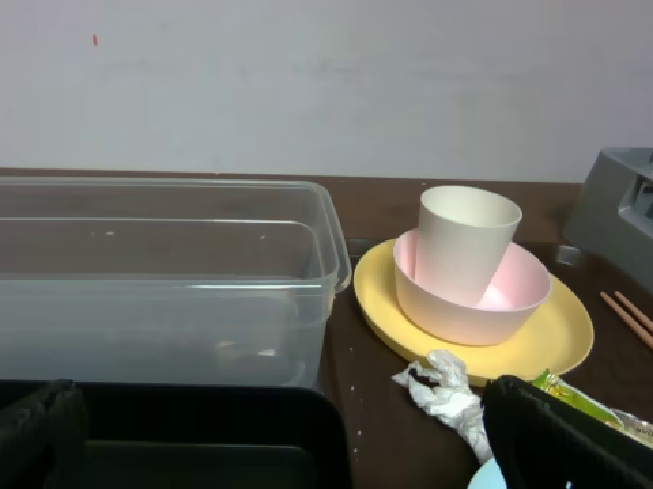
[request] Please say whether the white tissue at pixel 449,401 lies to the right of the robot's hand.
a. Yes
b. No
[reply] a
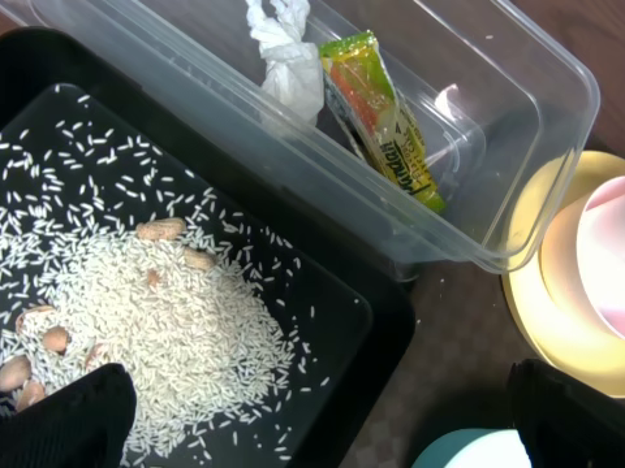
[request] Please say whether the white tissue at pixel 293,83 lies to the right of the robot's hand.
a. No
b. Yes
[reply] a
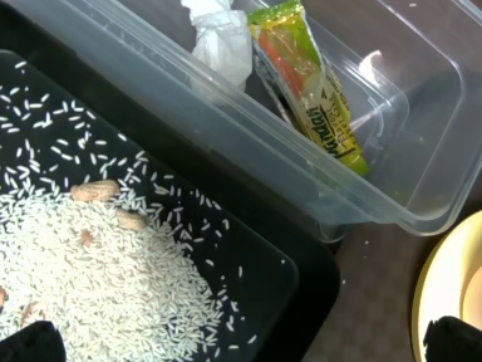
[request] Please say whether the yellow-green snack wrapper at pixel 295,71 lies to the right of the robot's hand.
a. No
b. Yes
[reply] b
